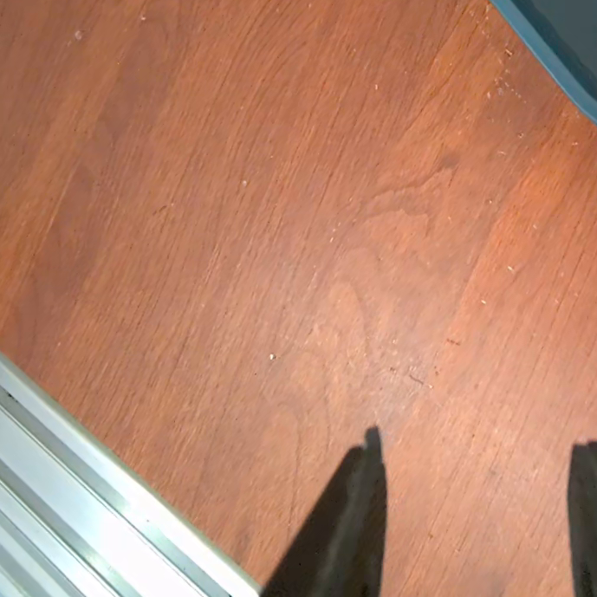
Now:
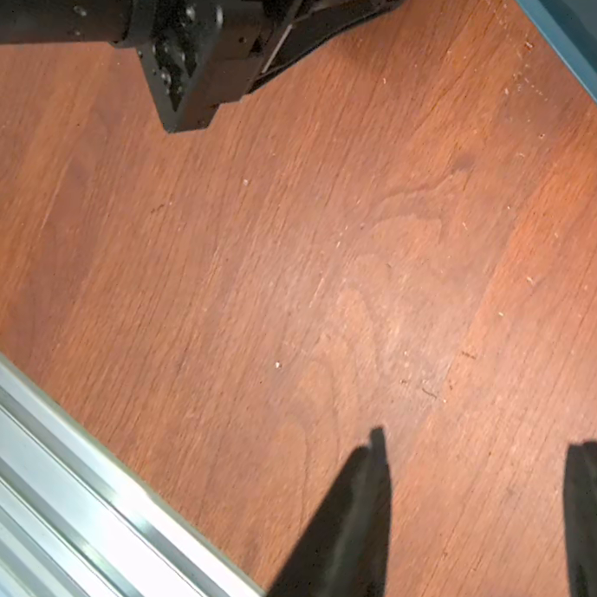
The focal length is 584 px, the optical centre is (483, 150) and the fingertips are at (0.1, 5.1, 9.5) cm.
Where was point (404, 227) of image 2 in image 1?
[393, 222]
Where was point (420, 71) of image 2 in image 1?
[409, 77]
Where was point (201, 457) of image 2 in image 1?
[195, 449]
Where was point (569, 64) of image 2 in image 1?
[546, 65]
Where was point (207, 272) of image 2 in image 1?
[205, 269]
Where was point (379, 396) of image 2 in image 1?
[369, 384]
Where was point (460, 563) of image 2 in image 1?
[445, 544]
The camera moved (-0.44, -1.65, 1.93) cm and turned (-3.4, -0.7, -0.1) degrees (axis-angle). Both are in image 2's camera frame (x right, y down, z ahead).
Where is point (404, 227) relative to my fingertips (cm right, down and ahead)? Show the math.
Same point in image 1: (393, 222)
Lens distortion: small
Without the rotation = (393, 222) rotated by (3.4, 0.7, 0.1) degrees = (401, 187)
Disparity in y = 187 - 227 = -40 px
Pixels from centre = 187 - 150 = 37 px
Depth = (focal length * move down - pixels from centre * move ahead) / disparity = (584 * (-1.65) - 37 * 1.93) / (-40) = (-963.6 - 71.41) / (-40) = -1035.01 / (-40) = 25.9 cm
Right of the camera: about -3.5 cm
Down from the camera: about 3.2 cm
Offset = (right, down, depth) - fingertips = (-3.5, 3.2, 25.9) - (0.1, 5.1, 9.5) = (-3.6, -1.9, 16.4) cm
Would the fingertips close on that exact spot? no
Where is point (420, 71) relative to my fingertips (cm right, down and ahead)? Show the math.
Same point in image 1: (409, 77)
Lens distortion: small
Without the rotation = (409, 77) rotated by (3.4, 0.7, 0.1) degrees = (416, 42)
Disparity in y = 42 - 71 = -29 px
Pixels from centre = 42 - 150 = -108 px
Depth = (focal length * move down - pixels from centre * move ahead) / disparity = (584 * (-1.65) - (-108) * 1.93) / (-29) = (-963.6 - (-208.44)) / (-29) = -755.16 / (-29) = 26.0 cm
Right of the camera: about -2.8 cm
Down from the camera: about -3.3 cm
Offset = (right, down, depth) - fingertips = (-2.8, -3.3, 26.0) - (0.1, 5.1, 9.5) = (-2.9, -8.4, 16.5) cm
Would the fingertips close on that exact spot? no
